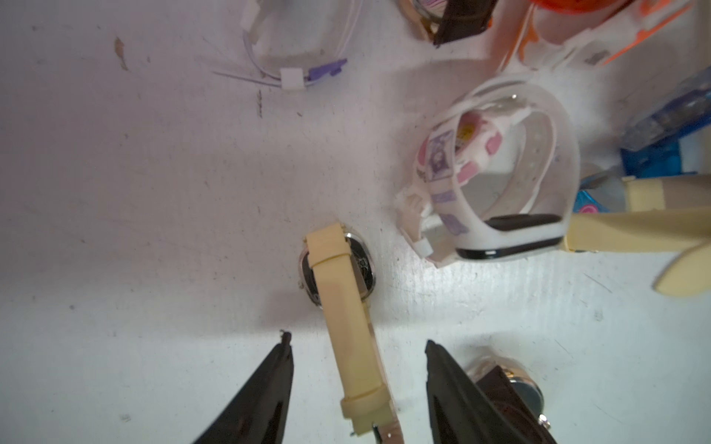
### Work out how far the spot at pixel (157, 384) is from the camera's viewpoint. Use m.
~0.128 m.

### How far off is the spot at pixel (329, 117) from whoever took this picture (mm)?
~107 mm.

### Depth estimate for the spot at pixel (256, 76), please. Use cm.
~10.3 cm.

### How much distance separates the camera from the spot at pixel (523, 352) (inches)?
~5.3 in.

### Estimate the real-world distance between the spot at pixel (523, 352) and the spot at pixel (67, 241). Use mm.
~231 mm.

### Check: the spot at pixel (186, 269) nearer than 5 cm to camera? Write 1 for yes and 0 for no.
0

